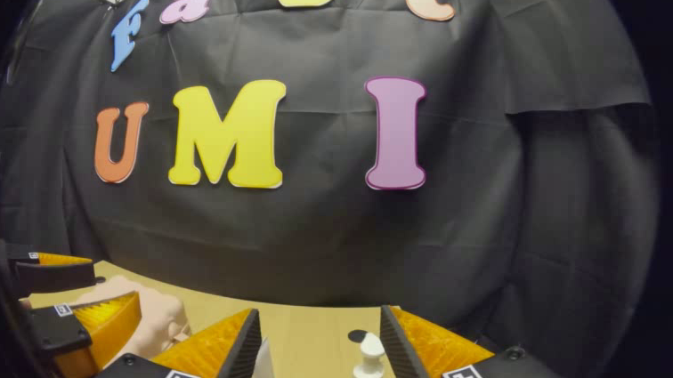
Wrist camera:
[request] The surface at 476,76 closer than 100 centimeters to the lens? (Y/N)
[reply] Y.
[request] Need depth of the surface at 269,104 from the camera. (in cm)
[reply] Depth: 72.9 centimeters.
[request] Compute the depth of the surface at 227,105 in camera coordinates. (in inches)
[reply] Its depth is about 29.0 inches.
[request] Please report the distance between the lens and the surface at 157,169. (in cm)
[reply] It's roughly 74.2 centimeters from the lens.
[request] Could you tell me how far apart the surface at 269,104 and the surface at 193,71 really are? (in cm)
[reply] Roughly 28.0 centimeters.
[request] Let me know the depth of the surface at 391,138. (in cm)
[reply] Looks like 71.8 centimeters.
